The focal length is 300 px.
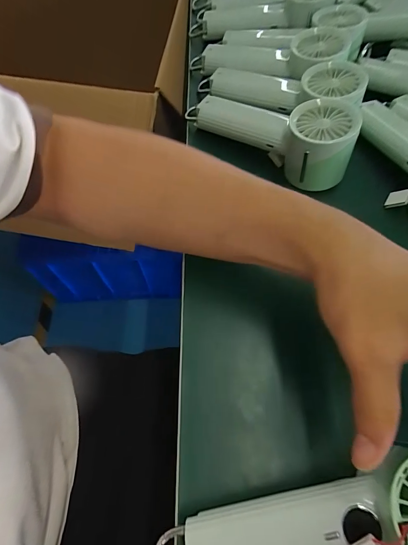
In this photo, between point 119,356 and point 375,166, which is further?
point 119,356

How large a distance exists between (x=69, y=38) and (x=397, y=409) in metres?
1.173

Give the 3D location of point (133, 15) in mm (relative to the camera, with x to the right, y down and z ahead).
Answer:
(-163, -591, 700)

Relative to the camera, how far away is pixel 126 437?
0.508 metres

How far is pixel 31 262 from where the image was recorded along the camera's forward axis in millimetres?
839

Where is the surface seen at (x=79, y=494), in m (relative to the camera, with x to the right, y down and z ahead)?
(-0.192, 0.342, 0.469)

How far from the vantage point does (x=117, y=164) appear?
220mm

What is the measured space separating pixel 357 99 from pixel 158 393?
19.52 inches

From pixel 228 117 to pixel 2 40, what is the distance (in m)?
1.146

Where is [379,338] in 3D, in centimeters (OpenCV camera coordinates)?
(8.6, 3.2, 14.9)

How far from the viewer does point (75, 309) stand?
1.076 metres

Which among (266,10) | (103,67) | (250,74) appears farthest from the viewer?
(103,67)

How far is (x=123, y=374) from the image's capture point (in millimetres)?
525

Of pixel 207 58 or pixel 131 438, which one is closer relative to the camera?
pixel 207 58

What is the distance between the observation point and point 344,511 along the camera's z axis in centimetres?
17.2

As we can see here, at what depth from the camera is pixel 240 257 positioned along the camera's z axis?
0.718 feet

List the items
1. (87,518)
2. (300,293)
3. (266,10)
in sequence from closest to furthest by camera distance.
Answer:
(300,293)
(266,10)
(87,518)

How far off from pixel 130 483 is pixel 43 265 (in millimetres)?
605

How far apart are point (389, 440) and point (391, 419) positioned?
0.037ft

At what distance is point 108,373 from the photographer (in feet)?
1.719

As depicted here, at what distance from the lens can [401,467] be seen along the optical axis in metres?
0.166

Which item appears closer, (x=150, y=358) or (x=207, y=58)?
(x=207, y=58)

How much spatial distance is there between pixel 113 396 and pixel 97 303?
0.609 m
